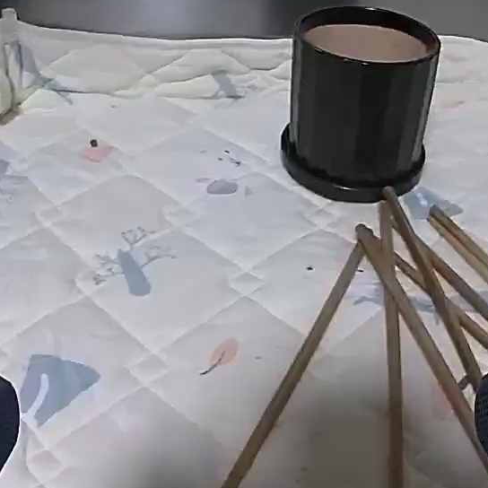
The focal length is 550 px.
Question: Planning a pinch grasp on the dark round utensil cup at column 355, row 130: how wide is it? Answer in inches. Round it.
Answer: It's about 4 inches across.

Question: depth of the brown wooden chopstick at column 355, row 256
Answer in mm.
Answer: Around 352 millimetres.

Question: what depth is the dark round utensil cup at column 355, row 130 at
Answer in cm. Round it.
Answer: It's 36 centimetres away.

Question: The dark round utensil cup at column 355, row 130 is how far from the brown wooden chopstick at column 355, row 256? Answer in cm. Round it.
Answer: Close to 8 centimetres.

